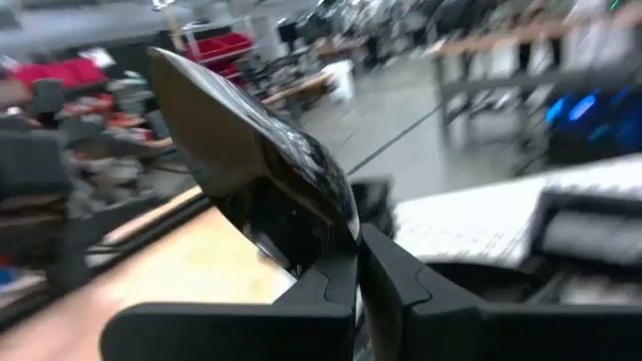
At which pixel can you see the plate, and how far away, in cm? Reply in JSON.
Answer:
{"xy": [252, 150], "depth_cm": 9.4}

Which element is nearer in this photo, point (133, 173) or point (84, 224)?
point (84, 224)

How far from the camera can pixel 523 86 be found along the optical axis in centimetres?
223.0

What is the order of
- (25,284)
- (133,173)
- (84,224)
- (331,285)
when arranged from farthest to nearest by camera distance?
(133,173)
(25,284)
(84,224)
(331,285)

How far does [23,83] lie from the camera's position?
1.712 metres

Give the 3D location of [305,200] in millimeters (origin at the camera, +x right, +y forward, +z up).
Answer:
(-5, 97, -5)

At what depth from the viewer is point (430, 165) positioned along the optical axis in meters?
2.594

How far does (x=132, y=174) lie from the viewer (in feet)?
6.864

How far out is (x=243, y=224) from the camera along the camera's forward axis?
0.111 metres

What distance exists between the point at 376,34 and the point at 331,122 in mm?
2196

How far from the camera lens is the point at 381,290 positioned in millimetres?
74

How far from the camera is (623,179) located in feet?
0.804

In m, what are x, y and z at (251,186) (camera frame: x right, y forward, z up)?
(-0.022, 0.101, -0.001)

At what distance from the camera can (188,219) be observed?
2.355 feet

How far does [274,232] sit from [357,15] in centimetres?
612.5

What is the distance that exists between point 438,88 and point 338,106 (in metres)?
2.623

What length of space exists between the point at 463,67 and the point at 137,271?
3.077 metres

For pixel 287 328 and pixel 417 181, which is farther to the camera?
pixel 417 181
